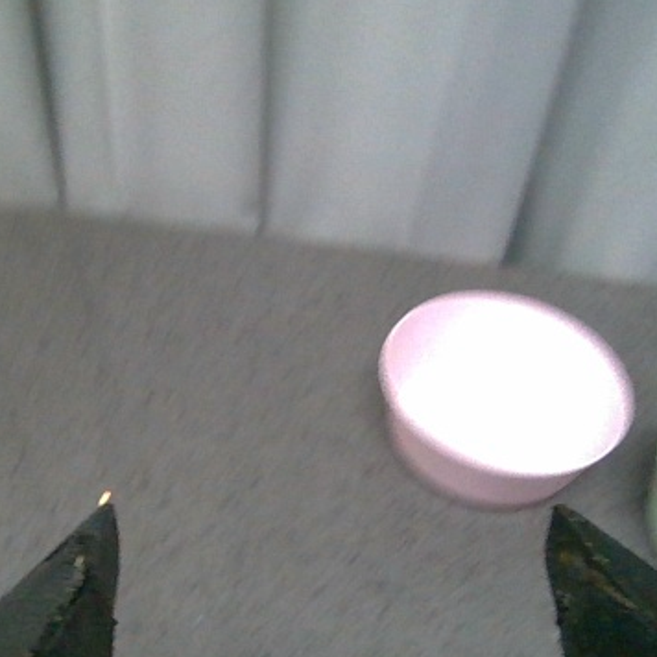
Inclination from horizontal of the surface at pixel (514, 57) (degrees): 86
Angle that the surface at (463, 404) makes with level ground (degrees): 7
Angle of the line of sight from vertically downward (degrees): 48
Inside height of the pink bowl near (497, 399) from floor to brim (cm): 4
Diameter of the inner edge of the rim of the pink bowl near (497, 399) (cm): 11
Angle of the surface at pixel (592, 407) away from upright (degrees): 31
